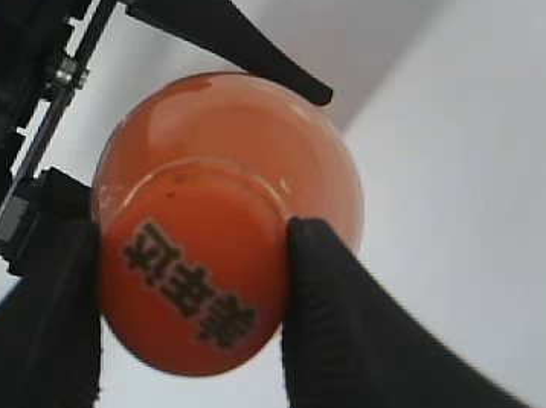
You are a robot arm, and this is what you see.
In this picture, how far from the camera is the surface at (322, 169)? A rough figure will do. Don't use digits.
Sixteen centimetres
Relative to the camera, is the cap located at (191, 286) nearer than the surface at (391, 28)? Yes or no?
Yes
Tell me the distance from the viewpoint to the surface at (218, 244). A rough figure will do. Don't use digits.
Eleven centimetres
